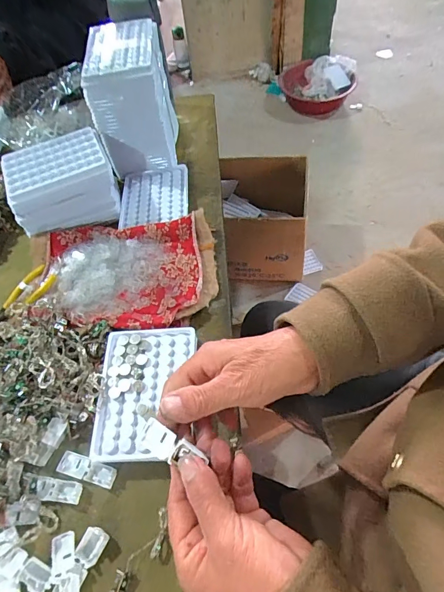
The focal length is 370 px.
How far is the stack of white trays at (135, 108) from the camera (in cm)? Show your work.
Edge pixels: (112, 22), (144, 172)
Physical size ≈ 22.0 cm
Size in the image = sqrt((144 - 112)^2 + (172 - 22)^2) = 153 px
Distance from the camera = focal length * physical size / size in the image = 370 * 22.0 / 153 = 53.2 cm
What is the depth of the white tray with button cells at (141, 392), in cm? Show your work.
Edge pixels: (155, 329), (133, 462)
Physical size ≈ 13.3 cm
Size in the image = sqrt((155 - 133)^2 + (462 - 329)^2) = 135 px
Distance from the camera = focal length * physical size / size in the image = 370 * 13.3 / 135 = 36.5 cm
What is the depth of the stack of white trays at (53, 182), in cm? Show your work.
Edge pixels: (8, 204), (112, 169)
Physical size ≈ 14.6 cm
Size in the image = sqrt((112 - 8)^2 + (204 - 169)^2) = 110 px
Distance from the camera = focal length * physical size / size in the image = 370 * 14.6 / 110 = 49.1 cm
